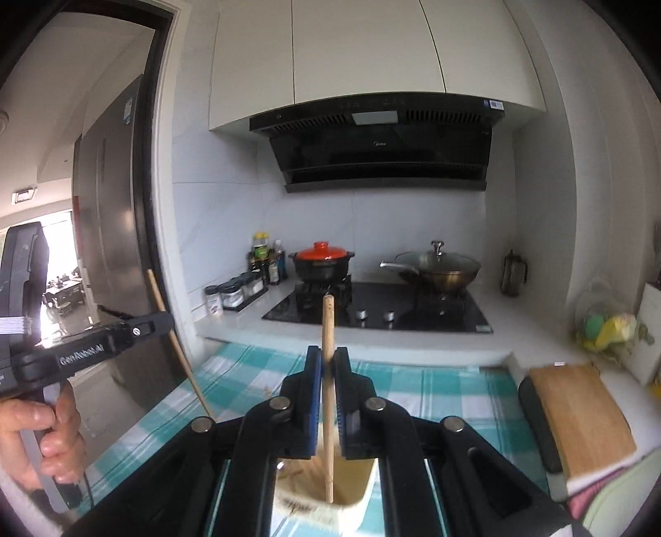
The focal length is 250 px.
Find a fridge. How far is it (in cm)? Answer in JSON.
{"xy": [145, 375], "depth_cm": 105.2}
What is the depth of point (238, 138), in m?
1.001
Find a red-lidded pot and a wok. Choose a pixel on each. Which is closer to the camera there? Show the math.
Red-lidded pot: pixel (320, 263), depth ~ 88.5 cm
Wok: pixel (437, 269), depth ~ 72.7 cm
Depths: 72.7 < 88.5
Closer: wok
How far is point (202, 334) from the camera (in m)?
0.849
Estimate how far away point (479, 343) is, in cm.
59.6
